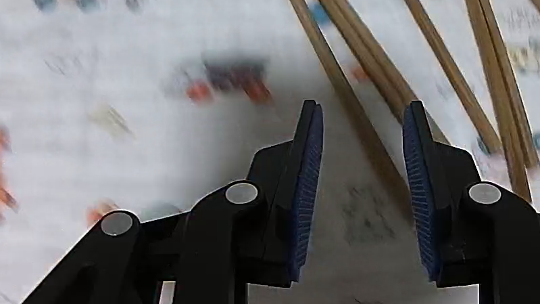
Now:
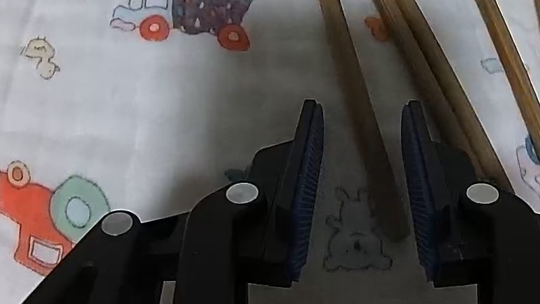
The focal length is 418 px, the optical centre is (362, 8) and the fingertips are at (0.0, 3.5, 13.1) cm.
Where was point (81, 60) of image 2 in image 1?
[146, 122]
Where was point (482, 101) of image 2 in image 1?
[441, 117]
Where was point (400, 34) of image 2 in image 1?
[376, 76]
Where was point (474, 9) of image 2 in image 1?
[428, 50]
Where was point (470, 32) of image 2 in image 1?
[427, 67]
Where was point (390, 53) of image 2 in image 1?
[371, 90]
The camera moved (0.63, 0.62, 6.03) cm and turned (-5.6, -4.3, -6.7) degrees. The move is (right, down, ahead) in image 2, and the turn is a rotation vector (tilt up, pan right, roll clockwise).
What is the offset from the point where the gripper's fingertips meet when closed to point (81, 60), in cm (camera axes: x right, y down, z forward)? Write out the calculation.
In image 1: (146, 122)
Lens distortion: too large to triangulate
Depth by eye ≈ 12.0 cm
Right of the camera ≈ -9.7 cm
Down from the camera ≈ 1.8 cm
From the fingertips = (right, down, depth) - fingertips = (-9.7, 1.8, 12.0) - (0.0, 3.5, 13.1) = (-9.7, -1.7, -1.1) cm
Would the fingertips close on that exact spot? no
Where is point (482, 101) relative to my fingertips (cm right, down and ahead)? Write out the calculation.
In image 1: (441, 117)
Lens distortion: too large to triangulate
Depth by eye ≈ 14.4 cm
Right of the camera ≈ 4.3 cm
Down from the camera ≈ 3.4 cm
From the fingertips = (right, down, depth) - fingertips = (4.3, 3.4, 14.4) - (0.0, 3.5, 13.1) = (4.3, -0.1, 1.3) cm
Would the fingertips close on that exact spot? maybe
